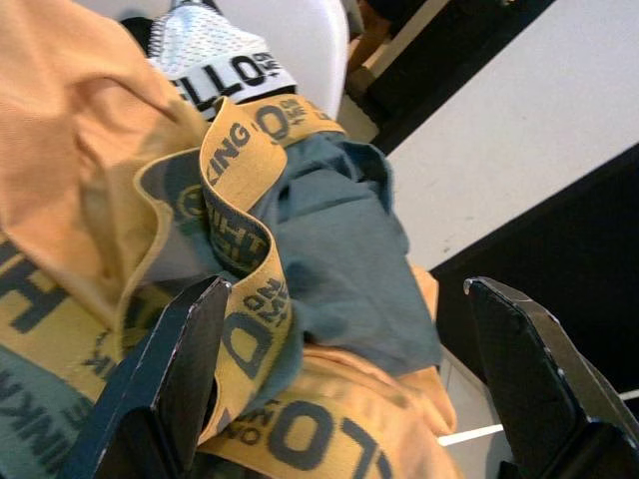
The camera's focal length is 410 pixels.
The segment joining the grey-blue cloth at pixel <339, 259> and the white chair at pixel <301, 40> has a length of 28.1 centimetres.
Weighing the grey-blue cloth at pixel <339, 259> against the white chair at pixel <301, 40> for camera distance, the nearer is the grey-blue cloth.
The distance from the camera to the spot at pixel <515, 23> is 84.9 centimetres.
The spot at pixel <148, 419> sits 6.5 centimetres from the camera.
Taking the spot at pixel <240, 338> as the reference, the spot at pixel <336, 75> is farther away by 27.5 centimetres.
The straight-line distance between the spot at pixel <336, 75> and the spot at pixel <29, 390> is 36.5 centimetres.
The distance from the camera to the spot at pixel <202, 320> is 8.9 centimetres.
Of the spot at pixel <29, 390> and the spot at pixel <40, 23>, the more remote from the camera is the spot at pixel <40, 23>.
